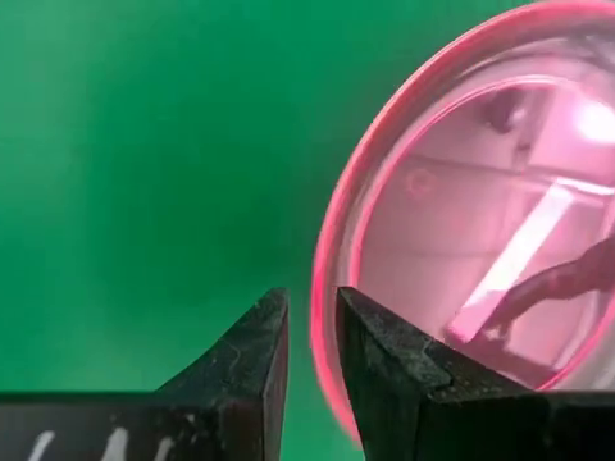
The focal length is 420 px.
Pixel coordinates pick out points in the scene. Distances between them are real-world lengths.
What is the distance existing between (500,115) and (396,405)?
113mm

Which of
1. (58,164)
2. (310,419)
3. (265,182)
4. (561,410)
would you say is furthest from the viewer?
(310,419)

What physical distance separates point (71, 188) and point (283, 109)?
0.208 feet

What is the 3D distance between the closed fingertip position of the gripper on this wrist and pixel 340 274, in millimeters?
27

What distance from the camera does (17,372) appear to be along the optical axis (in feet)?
0.356

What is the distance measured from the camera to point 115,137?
4.22 inches

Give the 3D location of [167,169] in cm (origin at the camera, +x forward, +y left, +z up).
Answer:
(11.3, 3.9, 1.7)

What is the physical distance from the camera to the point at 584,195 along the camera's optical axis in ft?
0.527

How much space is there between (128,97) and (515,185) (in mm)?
129

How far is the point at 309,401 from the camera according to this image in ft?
0.472

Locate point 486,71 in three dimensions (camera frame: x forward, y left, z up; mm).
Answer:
(139, -57, 52)

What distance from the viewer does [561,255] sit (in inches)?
6.38

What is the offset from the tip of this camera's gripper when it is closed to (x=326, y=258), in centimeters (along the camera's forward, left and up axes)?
(2.2, -0.5, 1.1)

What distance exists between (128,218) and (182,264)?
0.020 m

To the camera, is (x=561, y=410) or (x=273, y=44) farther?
(x=273, y=44)

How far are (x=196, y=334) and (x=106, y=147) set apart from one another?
0.200 ft

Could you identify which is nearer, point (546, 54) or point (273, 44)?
point (273, 44)

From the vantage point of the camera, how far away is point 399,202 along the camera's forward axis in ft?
0.453

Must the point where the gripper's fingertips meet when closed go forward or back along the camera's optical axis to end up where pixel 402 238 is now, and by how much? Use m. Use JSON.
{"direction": "forward", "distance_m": 0.031}

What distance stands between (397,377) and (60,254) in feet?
0.304

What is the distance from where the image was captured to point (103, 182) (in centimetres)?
10.8

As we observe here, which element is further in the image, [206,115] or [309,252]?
[309,252]

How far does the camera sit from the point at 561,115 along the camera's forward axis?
0.495ft

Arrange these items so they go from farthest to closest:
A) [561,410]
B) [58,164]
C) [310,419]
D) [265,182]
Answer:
[310,419] → [265,182] → [58,164] → [561,410]

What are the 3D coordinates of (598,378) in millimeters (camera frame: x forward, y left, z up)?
(177, -118, -60)

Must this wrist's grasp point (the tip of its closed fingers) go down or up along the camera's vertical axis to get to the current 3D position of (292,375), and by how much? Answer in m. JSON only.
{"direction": "down", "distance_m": 0.029}

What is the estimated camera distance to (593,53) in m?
0.147
